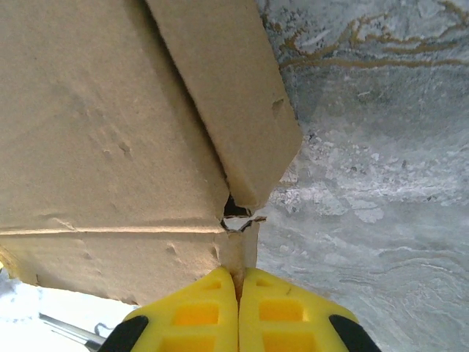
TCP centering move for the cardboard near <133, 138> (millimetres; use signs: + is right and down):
(-30, -47)
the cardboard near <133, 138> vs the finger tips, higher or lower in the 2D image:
higher
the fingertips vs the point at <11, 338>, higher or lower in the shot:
higher
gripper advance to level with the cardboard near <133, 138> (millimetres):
9
